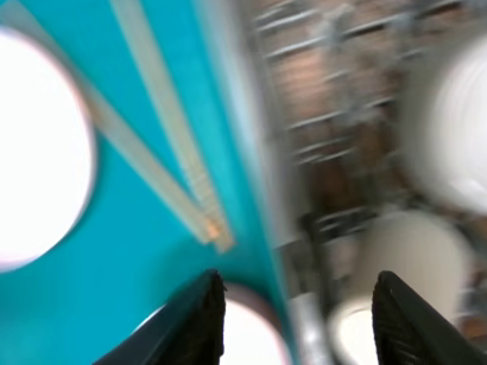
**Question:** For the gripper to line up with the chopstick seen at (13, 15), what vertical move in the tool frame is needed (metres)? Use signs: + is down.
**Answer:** -0.04

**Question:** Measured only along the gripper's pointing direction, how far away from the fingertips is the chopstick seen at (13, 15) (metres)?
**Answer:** 0.24

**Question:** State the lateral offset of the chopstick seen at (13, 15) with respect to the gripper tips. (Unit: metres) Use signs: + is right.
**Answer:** -0.22

